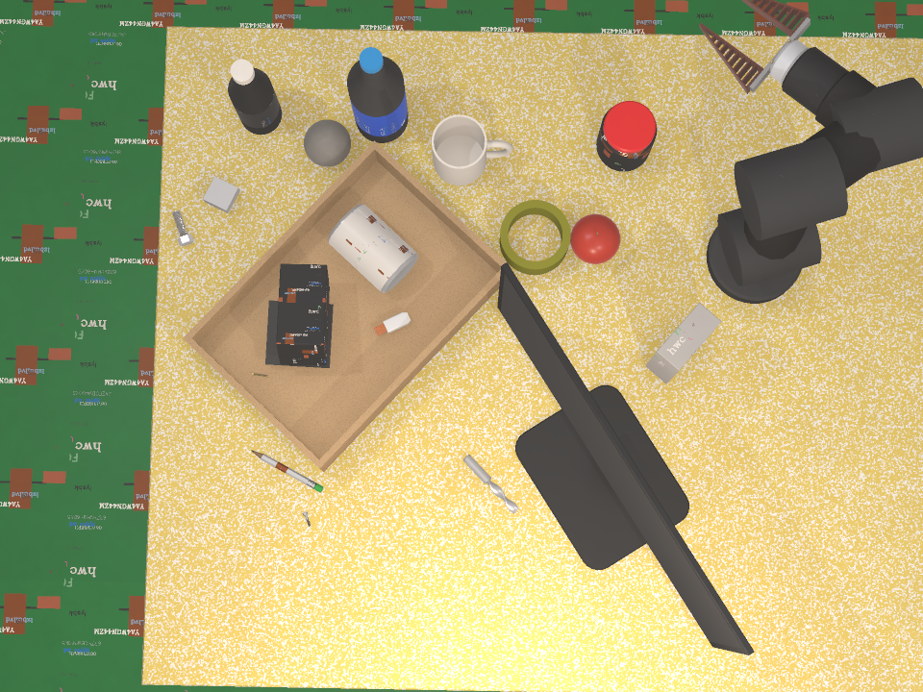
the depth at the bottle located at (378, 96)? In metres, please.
2.50
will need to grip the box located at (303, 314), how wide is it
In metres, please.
0.07
